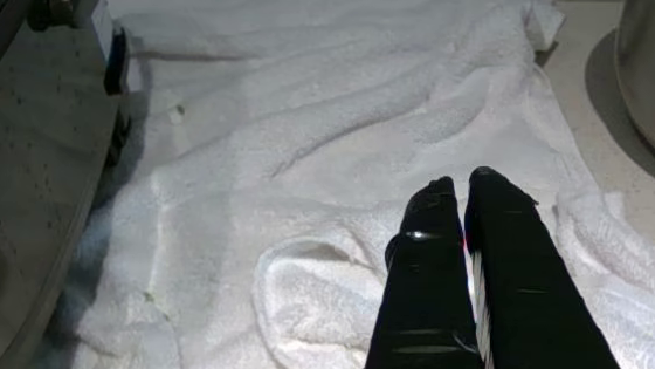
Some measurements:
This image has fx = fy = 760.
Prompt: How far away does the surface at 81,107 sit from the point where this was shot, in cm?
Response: 39.8

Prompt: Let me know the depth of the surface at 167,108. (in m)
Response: 0.523

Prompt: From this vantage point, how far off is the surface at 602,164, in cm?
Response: 46.2

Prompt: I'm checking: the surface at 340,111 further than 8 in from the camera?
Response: Yes

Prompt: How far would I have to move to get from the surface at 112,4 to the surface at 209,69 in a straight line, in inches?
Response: 5.1

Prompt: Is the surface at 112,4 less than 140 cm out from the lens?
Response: Yes

